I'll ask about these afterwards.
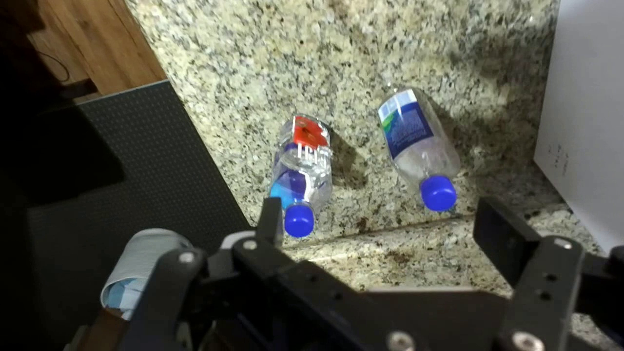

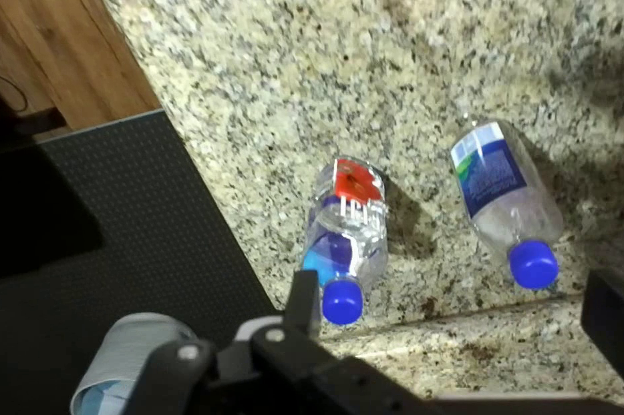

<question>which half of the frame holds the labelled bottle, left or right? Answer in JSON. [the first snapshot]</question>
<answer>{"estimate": "right"}</answer>
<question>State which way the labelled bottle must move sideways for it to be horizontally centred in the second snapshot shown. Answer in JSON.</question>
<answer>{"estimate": "left"}</answer>
